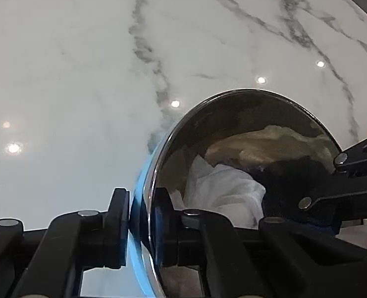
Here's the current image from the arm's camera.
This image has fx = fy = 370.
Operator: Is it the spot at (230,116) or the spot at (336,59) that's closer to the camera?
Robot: the spot at (230,116)
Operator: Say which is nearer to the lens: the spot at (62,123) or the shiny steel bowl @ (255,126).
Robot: the shiny steel bowl @ (255,126)
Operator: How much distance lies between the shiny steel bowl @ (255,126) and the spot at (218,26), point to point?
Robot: about 0.208 m
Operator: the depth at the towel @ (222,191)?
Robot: about 0.181 m
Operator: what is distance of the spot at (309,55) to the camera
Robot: about 0.387 m
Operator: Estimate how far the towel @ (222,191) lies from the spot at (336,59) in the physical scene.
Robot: about 0.299 m
